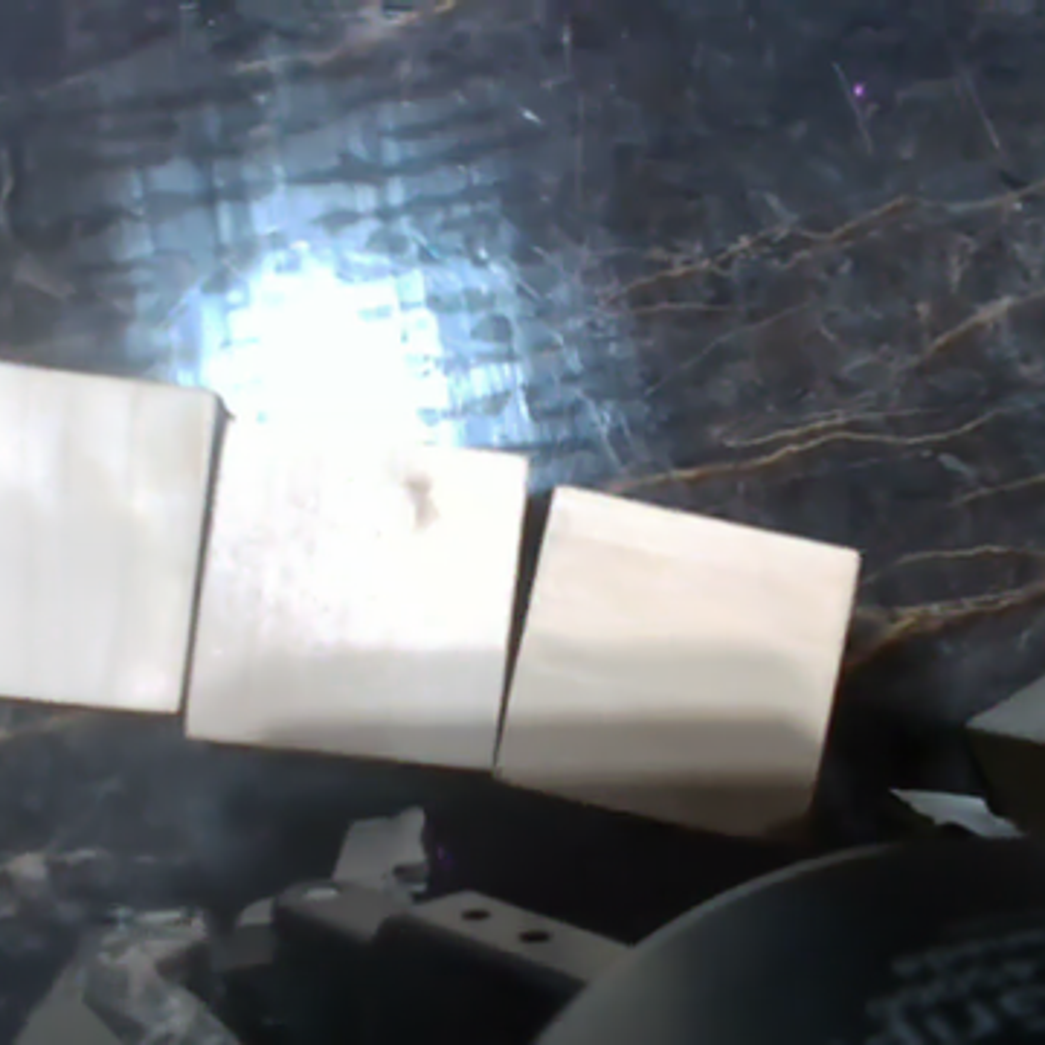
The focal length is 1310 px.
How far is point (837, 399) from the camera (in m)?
0.262
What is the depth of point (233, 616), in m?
0.202
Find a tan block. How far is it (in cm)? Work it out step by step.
Pixel: (358, 584)
Edges: (205, 579), (508, 614)
Apparent span = √((508 - 205)² + (614 - 579)²) = 305 px
Real span ≈ 4.7 cm
Distance = focal length · real span / apparent span = 1310 · 4.7 / 305 = 20.2 cm
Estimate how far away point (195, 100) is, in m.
0.254
